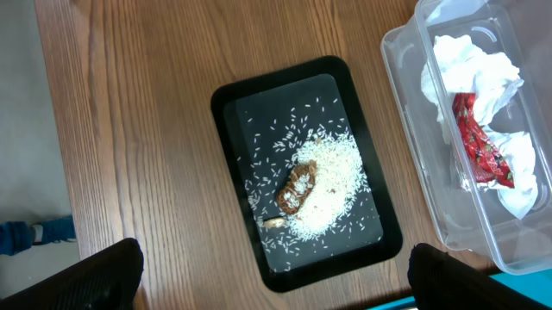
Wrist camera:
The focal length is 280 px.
Identify whether the black tray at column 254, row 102 is left or right of the gripper in the image. Format: JSON -> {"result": "left"}
From the fingertips, how far forward (along the gripper axis) is the black tray? Report lengths in metres. No need to be exact. Format: JSON -> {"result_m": 0.32}
